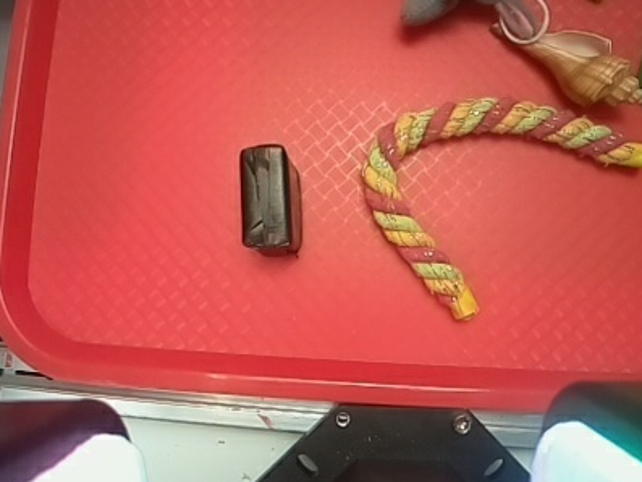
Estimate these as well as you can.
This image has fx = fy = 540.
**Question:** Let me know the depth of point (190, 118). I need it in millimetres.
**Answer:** 301 mm.

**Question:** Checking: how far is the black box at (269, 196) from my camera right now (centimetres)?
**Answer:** 25.3 cm.

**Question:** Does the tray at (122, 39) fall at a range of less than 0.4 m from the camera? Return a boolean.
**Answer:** True

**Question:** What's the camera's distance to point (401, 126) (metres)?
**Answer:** 0.277 m.

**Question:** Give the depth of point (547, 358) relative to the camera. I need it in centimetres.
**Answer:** 28.3 cm.

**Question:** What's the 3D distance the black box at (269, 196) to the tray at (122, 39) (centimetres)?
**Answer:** 14.4 cm.

